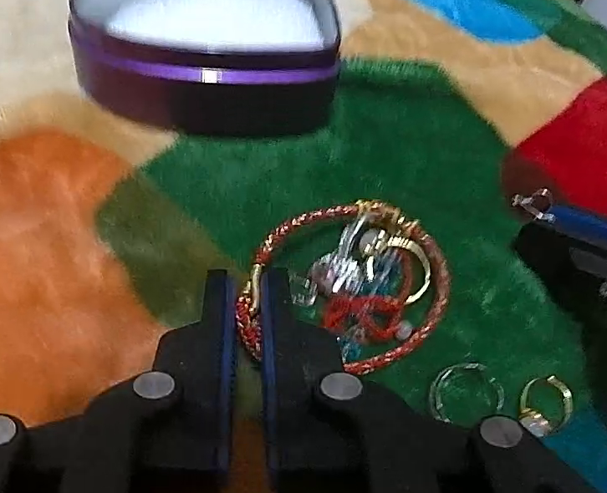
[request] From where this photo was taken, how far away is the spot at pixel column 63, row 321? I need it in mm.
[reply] 109
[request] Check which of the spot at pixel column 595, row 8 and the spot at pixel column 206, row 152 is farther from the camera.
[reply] spot at pixel column 595, row 8
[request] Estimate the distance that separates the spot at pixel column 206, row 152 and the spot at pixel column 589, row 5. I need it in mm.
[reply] 1245
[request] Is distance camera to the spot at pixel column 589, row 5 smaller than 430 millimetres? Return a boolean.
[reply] False
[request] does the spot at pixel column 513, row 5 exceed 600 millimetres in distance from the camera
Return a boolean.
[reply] False
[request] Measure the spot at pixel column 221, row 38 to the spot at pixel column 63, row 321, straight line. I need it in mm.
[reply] 115
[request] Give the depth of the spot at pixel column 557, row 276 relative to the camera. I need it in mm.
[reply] 159
